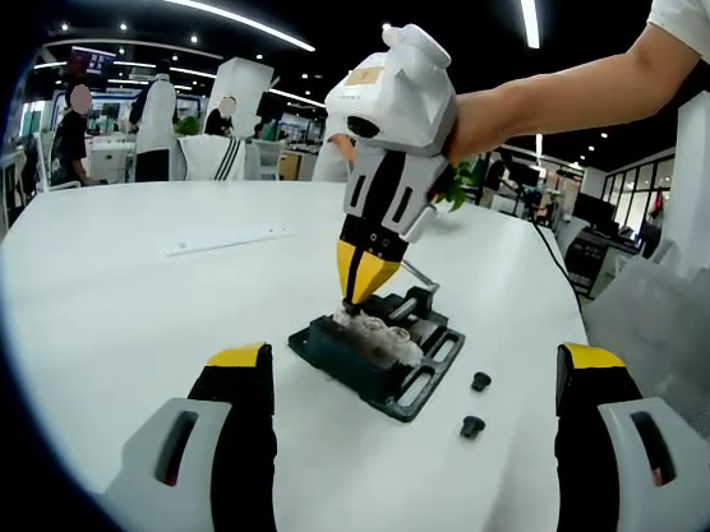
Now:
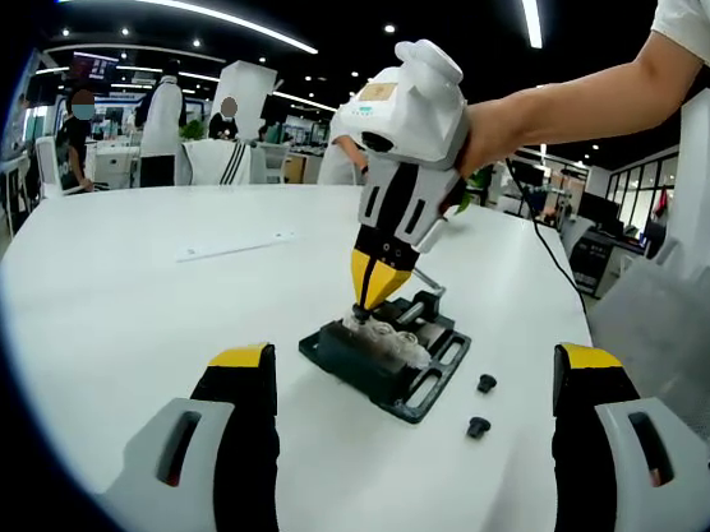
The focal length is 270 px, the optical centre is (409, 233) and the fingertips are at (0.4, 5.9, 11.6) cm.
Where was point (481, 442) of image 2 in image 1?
[476, 441]
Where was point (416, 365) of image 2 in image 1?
[408, 362]
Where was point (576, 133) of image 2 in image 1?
[565, 123]
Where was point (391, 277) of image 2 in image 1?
[379, 269]
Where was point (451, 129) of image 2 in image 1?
[438, 113]
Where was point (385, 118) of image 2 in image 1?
[370, 101]
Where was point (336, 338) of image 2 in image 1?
[325, 333]
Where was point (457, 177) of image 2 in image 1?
[446, 164]
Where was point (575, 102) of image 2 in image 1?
[565, 92]
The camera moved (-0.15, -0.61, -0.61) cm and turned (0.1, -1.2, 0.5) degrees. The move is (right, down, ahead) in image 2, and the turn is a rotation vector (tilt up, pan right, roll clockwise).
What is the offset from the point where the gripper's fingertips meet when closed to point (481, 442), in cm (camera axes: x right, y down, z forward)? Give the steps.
In image 1: (476, 441)
Lens distortion: too large to triangulate
Estimated depth ≈ 17.4 cm
Right of the camera ≈ 6.2 cm
Down from the camera ≈ 18.0 cm
Offset = (right, down, depth) − fingertips = (6.2, 18.0, 17.4) − (0.4, 5.9, 11.6) = (5.8, 12.1, 5.8) cm
Between the fingers? no
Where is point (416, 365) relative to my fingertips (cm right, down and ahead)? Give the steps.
In image 1: (408, 362)
Lens distortion: small
Without the rotation = (408, 362) rotated by (-0.1, 1.2, -0.5) degrees = (415, 363)
Parallax in y = 363 − 365 = -2 px, too small to triangulate
Estimated depth ≈ 21.6 cm
Right of the camera ≈ 0.7 cm
Down from the camera ≈ 11.6 cm
Offset = (right, down, depth) − fingertips = (0.7, 11.6, 21.6) − (0.4, 5.9, 11.6) = (0.3, 5.7, 10.0) cm
Between the fingers? no
